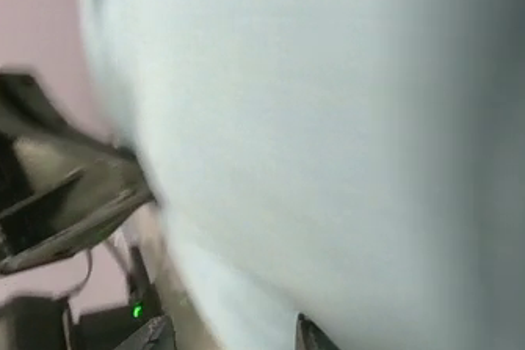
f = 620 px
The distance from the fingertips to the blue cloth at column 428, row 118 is 7.5 cm.
